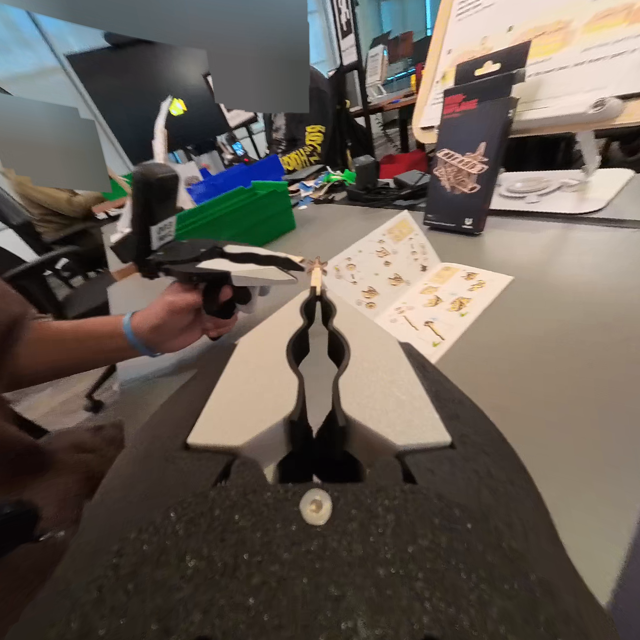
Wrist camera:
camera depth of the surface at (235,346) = 3.7 inches
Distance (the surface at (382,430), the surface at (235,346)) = 2.2 inches
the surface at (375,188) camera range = 24.4 inches
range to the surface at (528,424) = 7.6 inches
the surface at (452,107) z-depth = 14.7 inches
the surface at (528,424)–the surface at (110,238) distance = 61.9 inches
